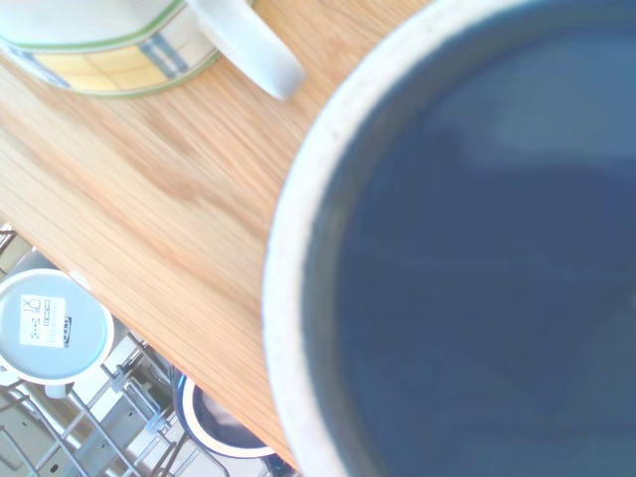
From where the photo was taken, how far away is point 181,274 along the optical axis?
168mm

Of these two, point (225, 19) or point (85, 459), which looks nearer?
point (225, 19)

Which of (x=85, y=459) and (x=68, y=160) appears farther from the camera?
(x=85, y=459)

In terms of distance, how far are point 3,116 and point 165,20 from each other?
0.061 m

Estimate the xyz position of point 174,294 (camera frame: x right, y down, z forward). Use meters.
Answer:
(-0.043, 0.015, 0.168)

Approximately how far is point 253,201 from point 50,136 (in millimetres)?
59

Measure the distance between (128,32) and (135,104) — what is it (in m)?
0.030

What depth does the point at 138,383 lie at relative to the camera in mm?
450

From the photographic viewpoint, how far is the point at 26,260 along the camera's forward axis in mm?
368

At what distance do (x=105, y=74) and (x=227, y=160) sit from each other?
0.038 meters

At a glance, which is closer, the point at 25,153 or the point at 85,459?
the point at 25,153

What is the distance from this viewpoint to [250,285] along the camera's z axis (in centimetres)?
16.8

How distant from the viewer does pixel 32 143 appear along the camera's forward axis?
0.167m

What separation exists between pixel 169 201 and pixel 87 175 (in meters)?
0.024

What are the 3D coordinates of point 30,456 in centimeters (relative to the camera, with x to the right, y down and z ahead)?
(-34.2, 24.8, 69.2)

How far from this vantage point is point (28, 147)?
0.549ft

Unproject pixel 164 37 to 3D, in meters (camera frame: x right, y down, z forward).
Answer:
(-0.039, -0.050, 0.146)

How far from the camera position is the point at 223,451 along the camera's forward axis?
34.1 cm

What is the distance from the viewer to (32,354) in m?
0.371

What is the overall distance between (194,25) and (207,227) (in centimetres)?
5.3

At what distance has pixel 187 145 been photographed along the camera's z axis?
0.550 ft
